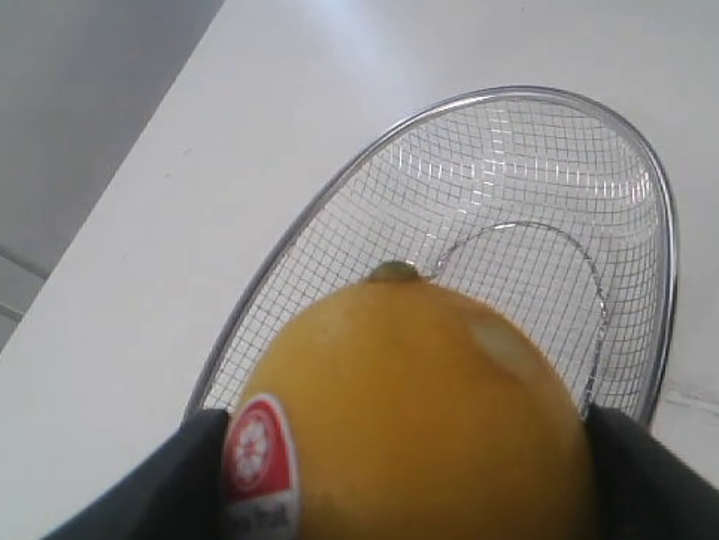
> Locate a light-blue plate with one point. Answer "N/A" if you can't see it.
N/A
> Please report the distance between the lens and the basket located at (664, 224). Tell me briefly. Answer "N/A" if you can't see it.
28.3 centimeters.
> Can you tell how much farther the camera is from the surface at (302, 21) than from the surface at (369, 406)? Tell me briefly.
Roughly 52.9 centimeters farther from the camera.
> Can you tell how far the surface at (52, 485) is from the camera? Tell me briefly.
50.2 centimeters.
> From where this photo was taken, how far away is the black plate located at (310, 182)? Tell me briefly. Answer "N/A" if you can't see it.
N/A
